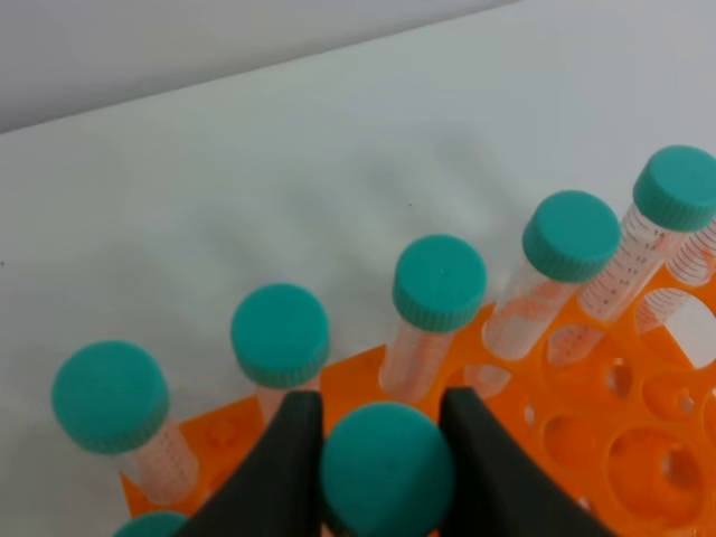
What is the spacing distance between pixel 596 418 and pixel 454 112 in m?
0.170

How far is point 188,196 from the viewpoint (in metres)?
0.293

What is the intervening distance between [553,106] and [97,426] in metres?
0.268

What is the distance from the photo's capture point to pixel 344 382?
0.199m

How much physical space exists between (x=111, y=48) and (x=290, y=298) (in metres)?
0.218

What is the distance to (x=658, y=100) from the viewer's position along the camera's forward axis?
33.0cm

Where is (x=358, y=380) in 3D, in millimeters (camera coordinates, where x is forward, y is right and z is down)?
(200, 0, 35)

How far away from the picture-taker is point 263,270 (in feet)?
0.898

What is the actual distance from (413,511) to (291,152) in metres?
0.235

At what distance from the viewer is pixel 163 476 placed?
0.158 meters

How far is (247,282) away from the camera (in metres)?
0.270

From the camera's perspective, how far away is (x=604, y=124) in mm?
321

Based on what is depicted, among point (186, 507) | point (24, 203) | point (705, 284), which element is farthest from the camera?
point (24, 203)

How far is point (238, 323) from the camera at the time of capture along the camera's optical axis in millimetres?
139

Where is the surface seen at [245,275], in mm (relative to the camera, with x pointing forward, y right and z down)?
(272, -45, 5)

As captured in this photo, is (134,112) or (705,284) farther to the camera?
(134,112)

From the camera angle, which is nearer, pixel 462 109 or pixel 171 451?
pixel 171 451

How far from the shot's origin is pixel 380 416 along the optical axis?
0.100 m

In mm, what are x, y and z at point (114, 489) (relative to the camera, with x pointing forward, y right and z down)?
(225, -80, 74)

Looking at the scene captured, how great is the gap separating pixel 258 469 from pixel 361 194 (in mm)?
220

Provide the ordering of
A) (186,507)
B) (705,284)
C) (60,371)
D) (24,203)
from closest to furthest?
(60,371) < (186,507) < (705,284) < (24,203)

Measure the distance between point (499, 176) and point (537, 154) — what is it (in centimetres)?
2.3

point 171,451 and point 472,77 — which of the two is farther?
point 472,77
